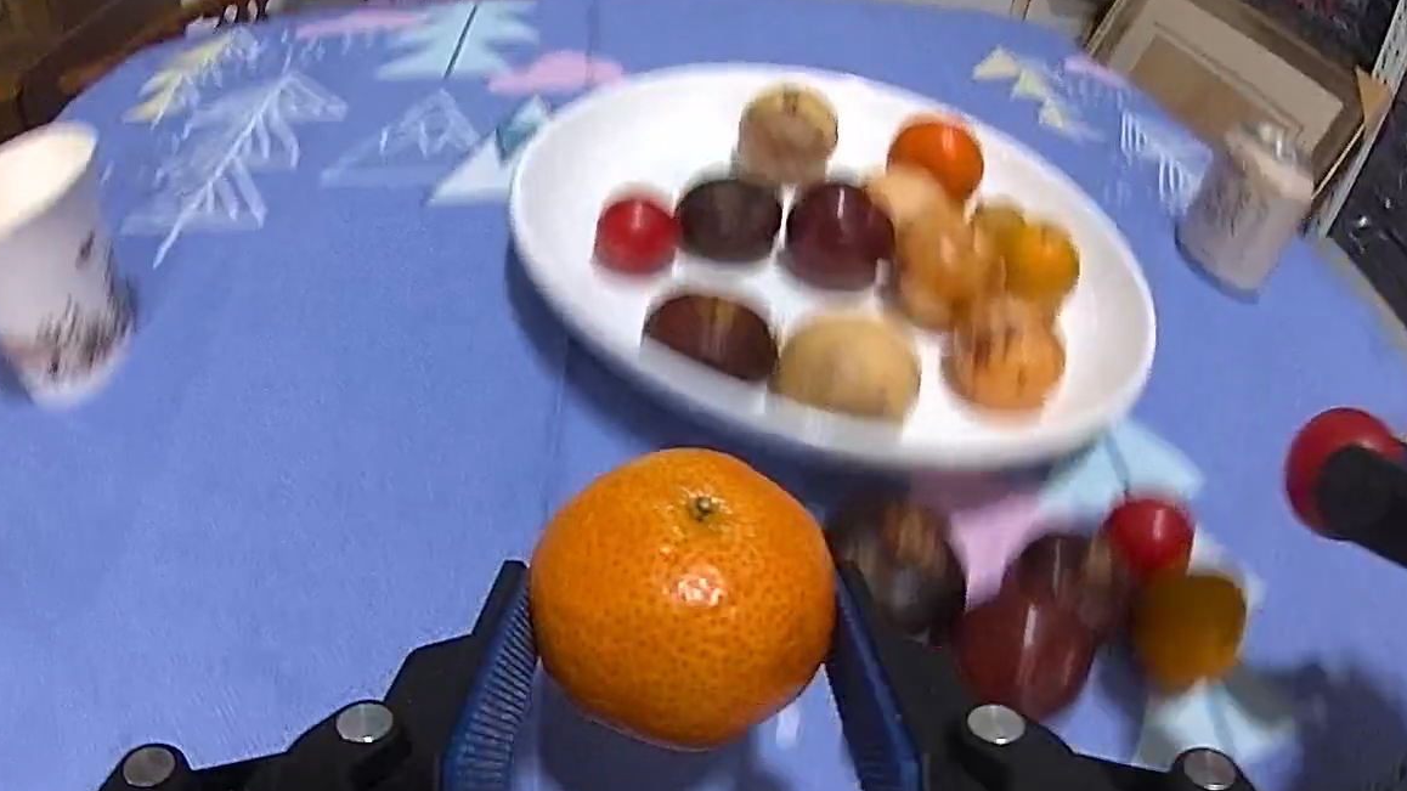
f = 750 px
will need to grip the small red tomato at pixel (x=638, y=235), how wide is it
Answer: Roughly 2.9 centimetres.
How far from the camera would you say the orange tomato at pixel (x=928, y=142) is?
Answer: Roughly 29.9 centimetres.
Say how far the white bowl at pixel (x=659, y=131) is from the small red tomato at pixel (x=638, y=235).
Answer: Roughly 10.1 centimetres.
